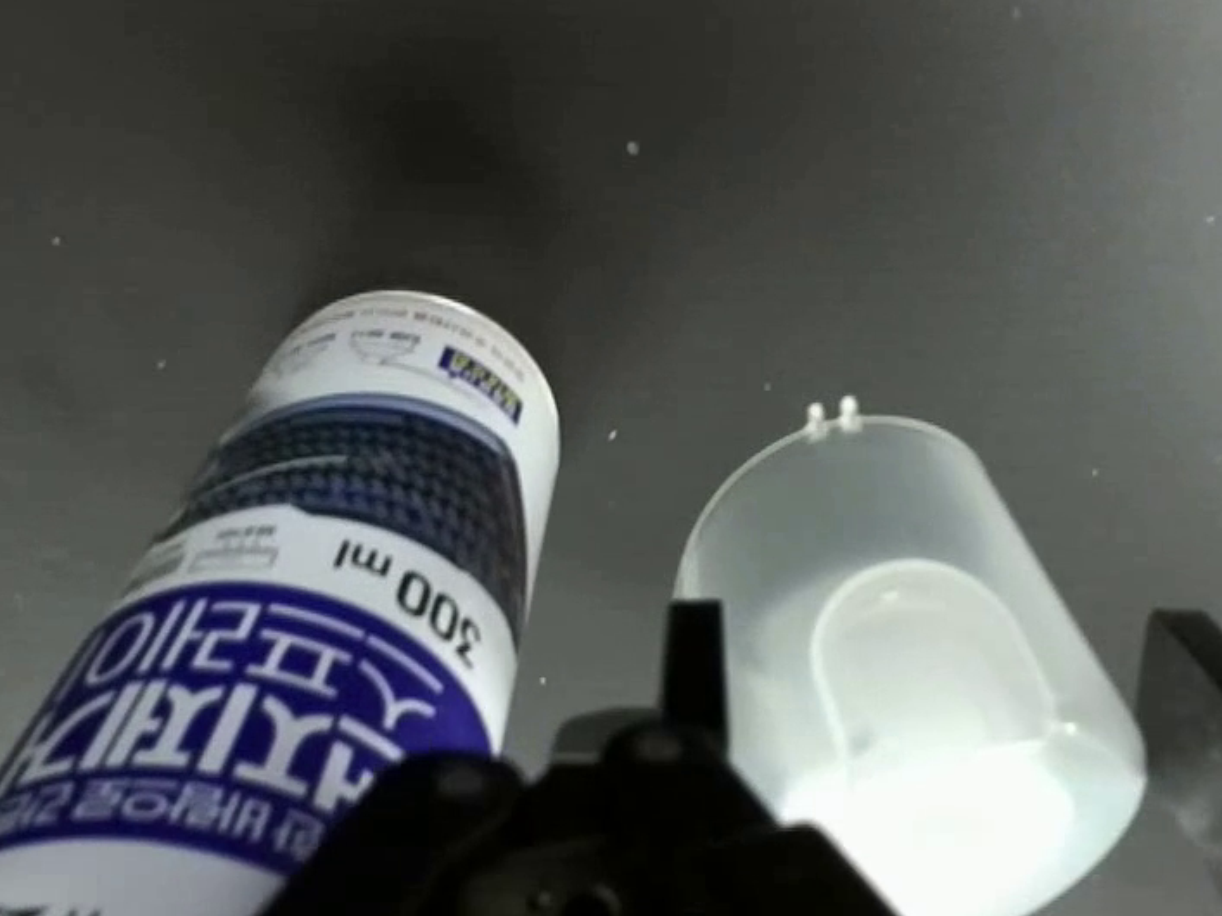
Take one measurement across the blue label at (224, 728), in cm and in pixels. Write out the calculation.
Physical size ≈ 5.2 cm
Edge pixels: (27, 730), (485, 726)
Apparent size = √((485 - 27)² + (730 - 726)²) = 458 px
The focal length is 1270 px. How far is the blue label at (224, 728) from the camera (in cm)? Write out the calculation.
Depth = focal length · physical size / apparent size = 1270 · 5.2 / 458 = 14.4 cm
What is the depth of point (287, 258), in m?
0.245
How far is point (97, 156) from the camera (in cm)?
23.4
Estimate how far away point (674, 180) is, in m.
0.236
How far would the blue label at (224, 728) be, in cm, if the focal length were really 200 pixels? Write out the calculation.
Depth = focal length · physical size / apparent size = 200 · 5.2 / 458 = 2.3 cm
